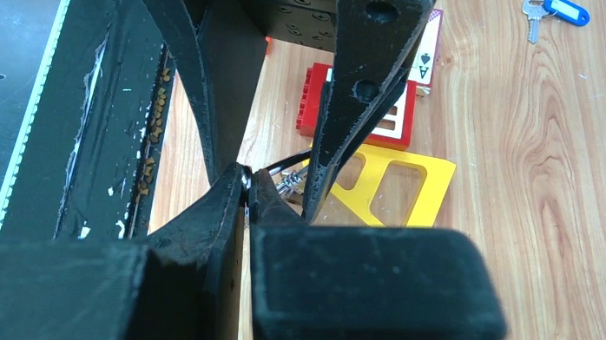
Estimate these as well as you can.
<question>Need the left-right offset of the blue key wrt the fingertips. Report lengths in inches. Round it. Say it as you would aloud.</question>
<answer>Right by twelve inches.</answer>
<question>how far in front of the tool tip is the blue key, along the approach
Report lengths in inches. Round it. Say it as you would aloud.</question>
<answer>Ten inches.</answer>
